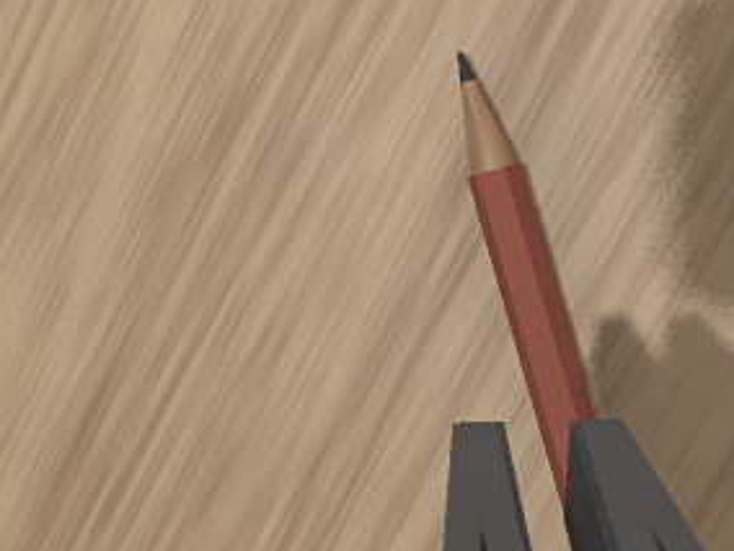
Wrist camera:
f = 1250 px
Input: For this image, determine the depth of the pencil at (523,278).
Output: Roughly 183 mm.
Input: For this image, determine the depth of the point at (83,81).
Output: Roughly 205 mm.
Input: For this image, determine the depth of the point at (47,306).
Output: Roughly 211 mm.
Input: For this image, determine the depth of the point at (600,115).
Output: Roughly 185 mm.
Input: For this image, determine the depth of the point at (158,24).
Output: Roughly 201 mm.
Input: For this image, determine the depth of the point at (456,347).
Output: Roughly 195 mm.
